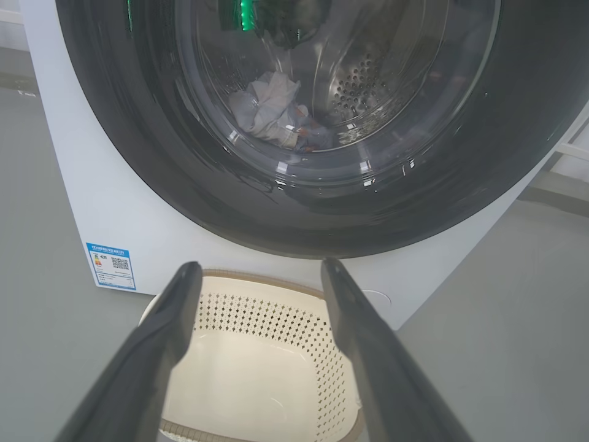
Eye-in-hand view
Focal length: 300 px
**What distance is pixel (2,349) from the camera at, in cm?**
About 39.7 cm from the camera.

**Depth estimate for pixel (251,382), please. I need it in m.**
The depth is 0.475 m.

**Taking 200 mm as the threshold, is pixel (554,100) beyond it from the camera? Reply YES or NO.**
YES

